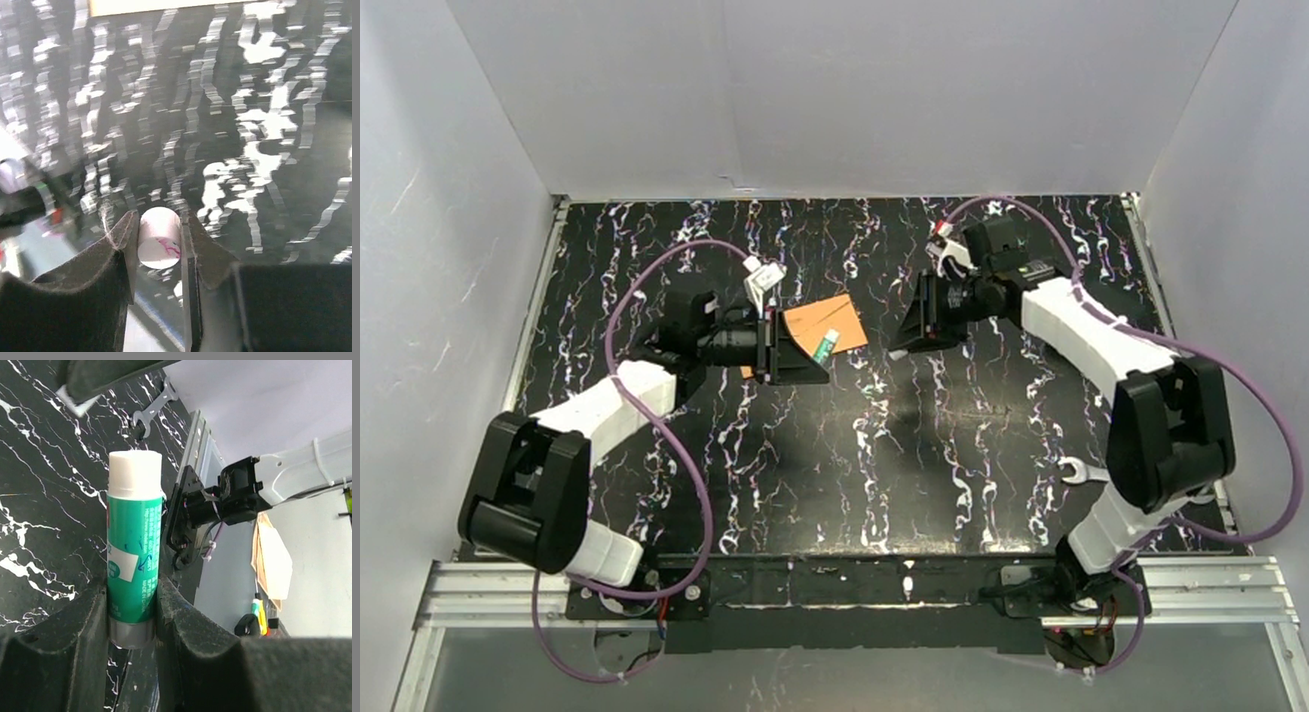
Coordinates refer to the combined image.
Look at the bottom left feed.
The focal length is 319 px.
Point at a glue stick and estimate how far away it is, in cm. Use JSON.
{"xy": [133, 528], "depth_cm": 10.7}
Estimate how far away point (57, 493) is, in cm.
34.5
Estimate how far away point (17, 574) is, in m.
0.286
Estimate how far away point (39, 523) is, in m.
0.317
